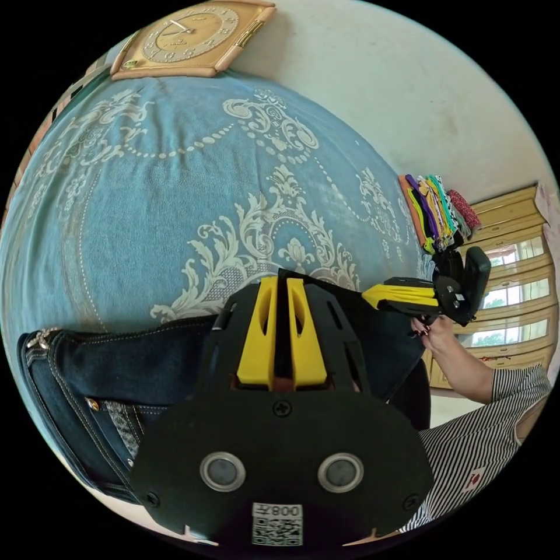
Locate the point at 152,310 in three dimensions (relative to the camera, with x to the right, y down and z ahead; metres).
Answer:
(-0.174, 0.033, 0.177)

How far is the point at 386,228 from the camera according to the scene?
0.573 meters

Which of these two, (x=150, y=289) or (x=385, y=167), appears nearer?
(x=150, y=289)

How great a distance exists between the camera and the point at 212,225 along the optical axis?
235 mm

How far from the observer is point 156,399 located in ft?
0.376

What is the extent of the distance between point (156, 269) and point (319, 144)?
59.5 centimetres

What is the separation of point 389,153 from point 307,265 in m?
1.277

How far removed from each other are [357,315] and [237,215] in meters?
0.322

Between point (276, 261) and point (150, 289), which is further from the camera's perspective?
point (276, 261)

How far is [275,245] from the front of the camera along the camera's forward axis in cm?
28.7

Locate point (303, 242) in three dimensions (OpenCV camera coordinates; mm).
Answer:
(41, -85, 323)

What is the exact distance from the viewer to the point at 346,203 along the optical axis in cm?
43.4

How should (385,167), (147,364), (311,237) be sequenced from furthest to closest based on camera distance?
1. (385,167)
2. (311,237)
3. (147,364)

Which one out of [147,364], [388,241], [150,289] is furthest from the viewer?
[388,241]

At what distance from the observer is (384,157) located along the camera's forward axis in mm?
860

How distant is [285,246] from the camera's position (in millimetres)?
299

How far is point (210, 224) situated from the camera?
0.234 metres

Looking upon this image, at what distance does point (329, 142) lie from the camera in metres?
0.465

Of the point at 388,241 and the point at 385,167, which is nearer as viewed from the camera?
the point at 388,241

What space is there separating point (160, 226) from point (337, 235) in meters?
0.371

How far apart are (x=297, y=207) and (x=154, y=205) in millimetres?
275

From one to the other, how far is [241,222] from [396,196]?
1.031 metres

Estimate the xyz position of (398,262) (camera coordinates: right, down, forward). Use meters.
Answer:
(0.489, -0.095, 0.587)
